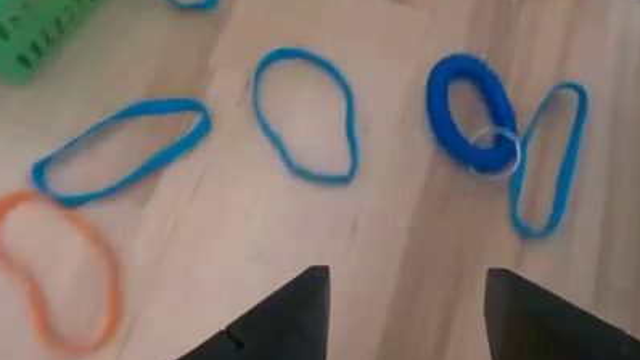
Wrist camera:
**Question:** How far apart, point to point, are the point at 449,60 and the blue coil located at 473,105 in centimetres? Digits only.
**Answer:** 2.5

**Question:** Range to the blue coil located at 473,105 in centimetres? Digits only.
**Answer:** 24.6

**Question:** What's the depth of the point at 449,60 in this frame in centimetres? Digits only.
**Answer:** 24.7

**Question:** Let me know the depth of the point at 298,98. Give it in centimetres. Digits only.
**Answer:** 24.5

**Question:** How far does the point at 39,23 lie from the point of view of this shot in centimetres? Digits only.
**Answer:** 22.3

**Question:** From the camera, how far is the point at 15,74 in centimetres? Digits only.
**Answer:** 23.2

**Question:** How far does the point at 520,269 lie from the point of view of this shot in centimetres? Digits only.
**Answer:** 22.1

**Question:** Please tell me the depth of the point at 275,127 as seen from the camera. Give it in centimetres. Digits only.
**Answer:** 24.0

